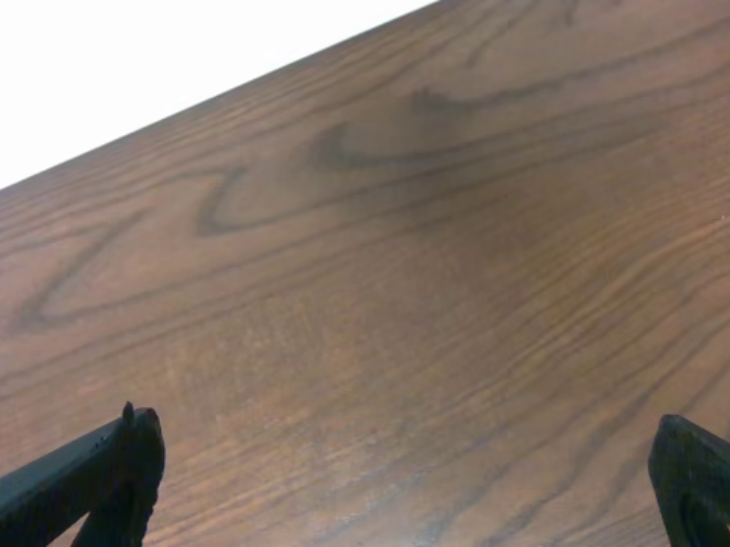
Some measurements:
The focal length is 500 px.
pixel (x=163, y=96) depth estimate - 37.3 cm
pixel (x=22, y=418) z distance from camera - 32.9 cm
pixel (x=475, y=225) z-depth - 30.5 cm
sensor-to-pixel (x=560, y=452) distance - 26.2 cm
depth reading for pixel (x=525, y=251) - 29.4 cm
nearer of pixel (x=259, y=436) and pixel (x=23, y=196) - pixel (x=259, y=436)
